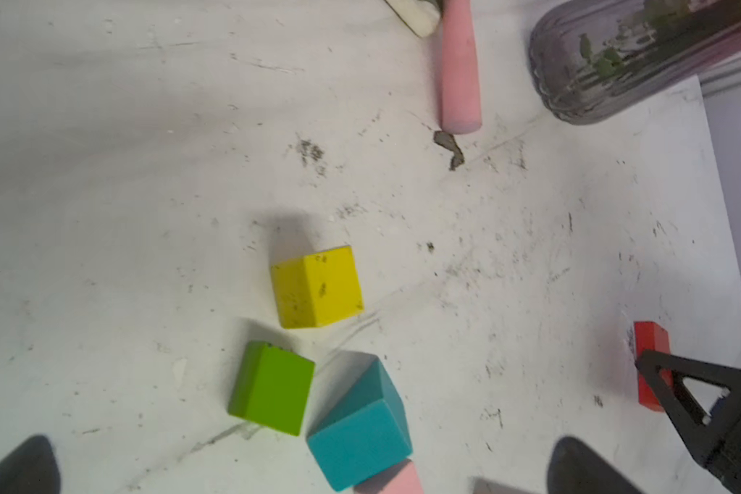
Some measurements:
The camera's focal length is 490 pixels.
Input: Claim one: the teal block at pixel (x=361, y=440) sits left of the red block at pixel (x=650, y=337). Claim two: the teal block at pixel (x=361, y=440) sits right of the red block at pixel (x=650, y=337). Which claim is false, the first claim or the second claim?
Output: the second claim
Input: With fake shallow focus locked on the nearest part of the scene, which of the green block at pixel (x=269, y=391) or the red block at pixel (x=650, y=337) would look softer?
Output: the red block
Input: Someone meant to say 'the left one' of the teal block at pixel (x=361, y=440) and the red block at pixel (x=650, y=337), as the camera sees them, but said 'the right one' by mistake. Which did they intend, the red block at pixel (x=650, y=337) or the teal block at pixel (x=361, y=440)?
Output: the teal block
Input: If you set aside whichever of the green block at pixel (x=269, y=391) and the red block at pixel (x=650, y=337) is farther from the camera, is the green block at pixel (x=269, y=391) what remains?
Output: yes
